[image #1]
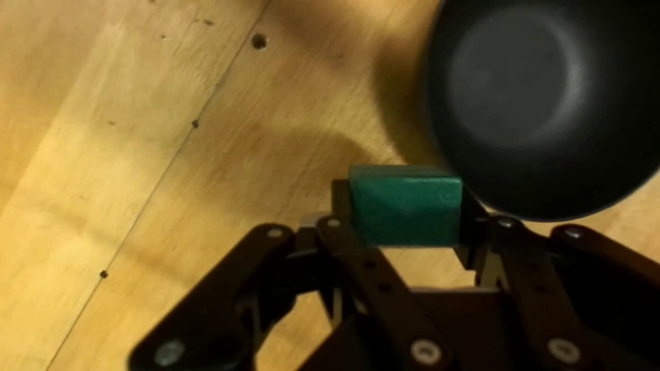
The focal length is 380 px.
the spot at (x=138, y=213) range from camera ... 31.1 cm.
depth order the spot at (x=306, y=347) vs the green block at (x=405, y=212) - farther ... The spot at (x=306, y=347).
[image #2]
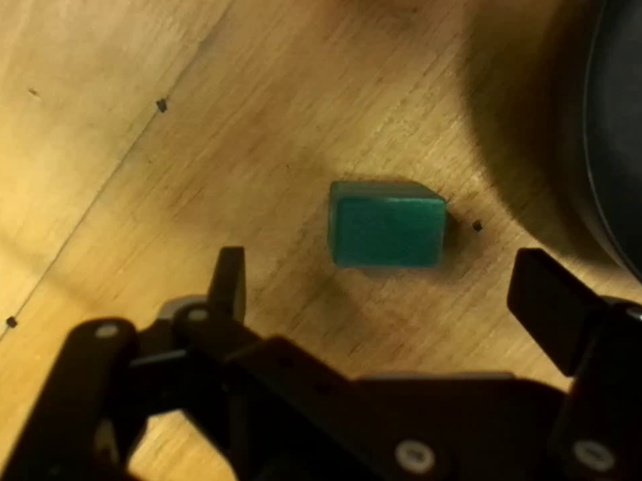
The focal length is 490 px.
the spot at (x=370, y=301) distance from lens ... 25.9 cm.
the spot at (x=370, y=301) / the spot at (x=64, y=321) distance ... 17.3 cm.
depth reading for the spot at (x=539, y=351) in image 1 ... 6.9 cm.
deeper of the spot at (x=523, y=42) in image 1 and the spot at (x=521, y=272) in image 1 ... The spot at (x=523, y=42) in image 1.
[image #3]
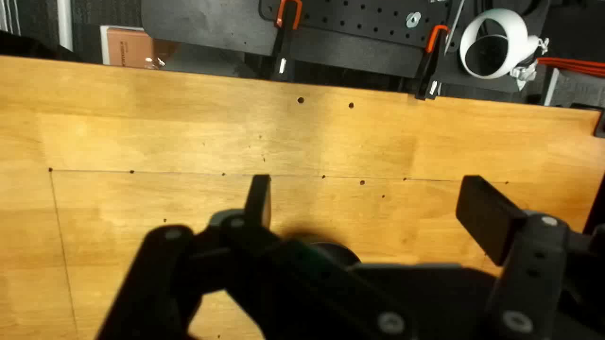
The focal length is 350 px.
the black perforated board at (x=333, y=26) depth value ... 53.6 cm.
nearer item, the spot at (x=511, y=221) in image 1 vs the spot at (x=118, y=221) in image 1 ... The spot at (x=511, y=221) in image 1.
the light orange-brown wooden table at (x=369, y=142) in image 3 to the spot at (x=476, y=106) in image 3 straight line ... 21.2 cm.
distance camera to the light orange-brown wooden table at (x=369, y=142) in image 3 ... 60.7 cm.
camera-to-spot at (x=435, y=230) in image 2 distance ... 19.3 cm.
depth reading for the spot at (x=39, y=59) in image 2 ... 23.6 cm.
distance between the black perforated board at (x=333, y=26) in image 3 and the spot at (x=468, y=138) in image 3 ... 32.7 cm.
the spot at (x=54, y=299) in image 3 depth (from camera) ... 57.6 cm.
